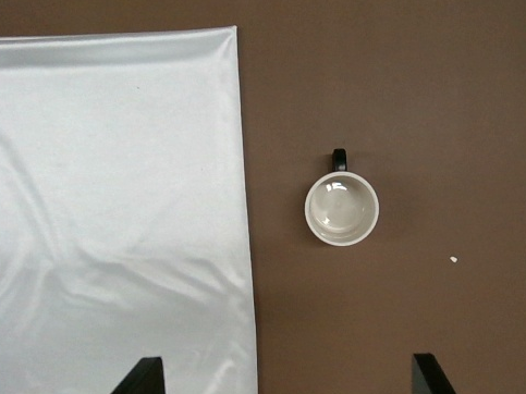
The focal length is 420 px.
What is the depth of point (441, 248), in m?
0.62
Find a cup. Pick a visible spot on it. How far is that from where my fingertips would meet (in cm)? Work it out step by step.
Where the fingertips would meet: at (289, 361), depth: about 16.4 cm
Cup: at (342, 207), depth: about 61.4 cm
Ahead = object depth - fingertip depth = 61.4 - 16.4 = 45.0 cm
Right of the fingertips: about 4.7 cm
Down from the fingertips: about -6.1 cm
Total distance = sqrt(ahead^2 + right^2 + down^2) = sqrt(45.0^2 + 4.7^2 + (-6.1)^2) = 45.7 cm
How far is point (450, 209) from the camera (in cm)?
61.8
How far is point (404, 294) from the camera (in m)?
0.63
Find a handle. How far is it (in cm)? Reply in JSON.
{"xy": [340, 155], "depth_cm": 58.1}
